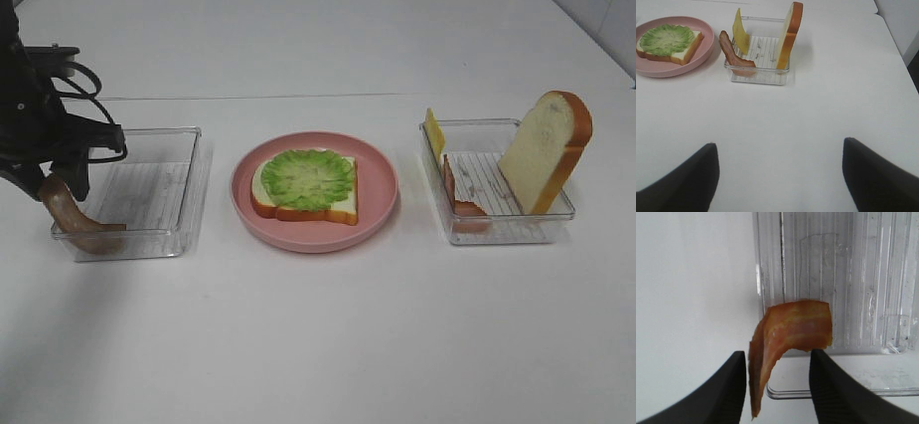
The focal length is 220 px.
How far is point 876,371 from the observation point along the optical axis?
7.99 inches

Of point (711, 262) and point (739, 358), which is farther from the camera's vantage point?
point (711, 262)

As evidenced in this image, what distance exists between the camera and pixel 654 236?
0.176 meters

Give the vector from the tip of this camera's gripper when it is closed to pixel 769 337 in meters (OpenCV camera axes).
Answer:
(-0.005, -0.010, 0.041)

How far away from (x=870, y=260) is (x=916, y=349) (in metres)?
0.093

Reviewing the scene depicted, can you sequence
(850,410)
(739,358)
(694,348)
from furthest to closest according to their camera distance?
(694,348) → (739,358) → (850,410)

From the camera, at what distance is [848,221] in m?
0.173

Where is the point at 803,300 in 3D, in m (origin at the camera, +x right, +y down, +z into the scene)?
(0.023, -0.007, 0.187)

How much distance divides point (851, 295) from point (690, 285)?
13.7cm

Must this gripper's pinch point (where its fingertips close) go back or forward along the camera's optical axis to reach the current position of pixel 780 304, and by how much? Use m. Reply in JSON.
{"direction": "forward", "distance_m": 0.059}

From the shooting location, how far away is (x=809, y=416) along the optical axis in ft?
0.702

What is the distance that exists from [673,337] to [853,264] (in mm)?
168

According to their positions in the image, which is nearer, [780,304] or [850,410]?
[850,410]

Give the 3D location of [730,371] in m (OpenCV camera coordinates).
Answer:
(-0.019, 0.027, 0.092)

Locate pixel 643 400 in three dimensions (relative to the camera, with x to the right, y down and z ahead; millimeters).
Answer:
(-127, 88, 210)

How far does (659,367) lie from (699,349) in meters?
0.042

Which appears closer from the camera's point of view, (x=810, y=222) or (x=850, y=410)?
(x=850, y=410)

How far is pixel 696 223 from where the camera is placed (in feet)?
0.570

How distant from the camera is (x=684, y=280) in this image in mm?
184

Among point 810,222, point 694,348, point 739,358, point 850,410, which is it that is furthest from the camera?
point 694,348

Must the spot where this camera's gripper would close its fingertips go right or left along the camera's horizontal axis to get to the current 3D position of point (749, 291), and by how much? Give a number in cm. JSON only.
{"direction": "left", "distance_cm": 2.3}

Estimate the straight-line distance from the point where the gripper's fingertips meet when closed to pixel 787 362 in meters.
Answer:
0.083

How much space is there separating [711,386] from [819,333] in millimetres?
124

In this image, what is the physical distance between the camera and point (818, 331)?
7.44 inches

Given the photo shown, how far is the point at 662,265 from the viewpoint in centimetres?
18.2

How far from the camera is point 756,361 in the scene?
11.4 cm
